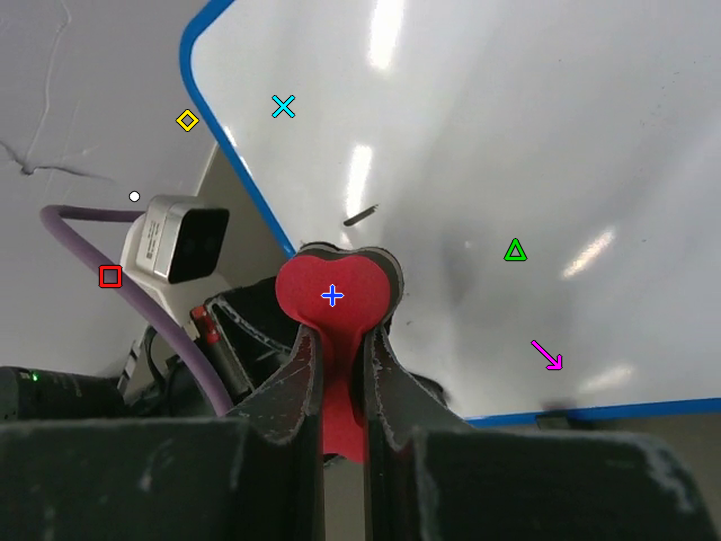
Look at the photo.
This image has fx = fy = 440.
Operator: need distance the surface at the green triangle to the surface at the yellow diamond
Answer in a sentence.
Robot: The straight-line distance between the surface at the green triangle and the surface at the yellow diamond is 16 inches.
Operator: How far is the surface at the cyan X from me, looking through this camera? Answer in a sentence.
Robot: The range from the camera to the surface at the cyan X is 6 inches.
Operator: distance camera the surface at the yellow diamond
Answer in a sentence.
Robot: Judging by eye, the surface at the yellow diamond is 18 inches from the camera.
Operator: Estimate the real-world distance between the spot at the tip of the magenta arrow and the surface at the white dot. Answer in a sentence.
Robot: The direct distance between the spot at the tip of the magenta arrow and the surface at the white dot works out to 17 inches.
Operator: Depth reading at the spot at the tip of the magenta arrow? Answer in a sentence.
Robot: The distance between the lens and the spot at the tip of the magenta arrow is 7 inches.
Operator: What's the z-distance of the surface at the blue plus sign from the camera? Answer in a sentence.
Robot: The range from the camera to the surface at the blue plus sign is 5 inches.
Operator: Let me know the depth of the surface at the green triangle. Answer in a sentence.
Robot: From the viewpoint of this photo, the surface at the green triangle is 6 inches away.
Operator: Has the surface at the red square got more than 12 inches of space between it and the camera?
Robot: Nope.
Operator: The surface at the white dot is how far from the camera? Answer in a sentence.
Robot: The distance from the camera to the surface at the white dot comes out to 18 inches.
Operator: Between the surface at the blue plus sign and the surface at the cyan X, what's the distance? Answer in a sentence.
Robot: The surface at the cyan X lies at a distance from the surface at the blue plus sign of about 3 inches.
